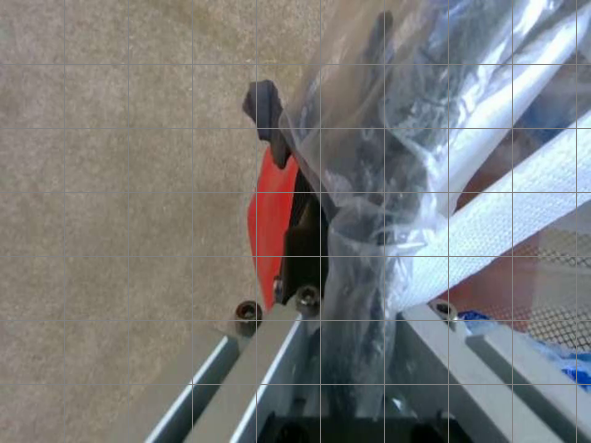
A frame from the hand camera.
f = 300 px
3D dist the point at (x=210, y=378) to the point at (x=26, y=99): 467 millimetres
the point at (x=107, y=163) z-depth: 408 millimetres
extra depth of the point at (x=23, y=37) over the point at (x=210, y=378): 314 millimetres
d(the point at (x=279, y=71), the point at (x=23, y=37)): 360 millimetres
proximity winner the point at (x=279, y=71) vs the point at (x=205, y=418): The point at (x=205, y=418)
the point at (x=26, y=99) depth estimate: 381 millimetres
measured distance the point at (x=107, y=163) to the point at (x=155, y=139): 68 millimetres
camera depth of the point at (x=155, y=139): 439 millimetres
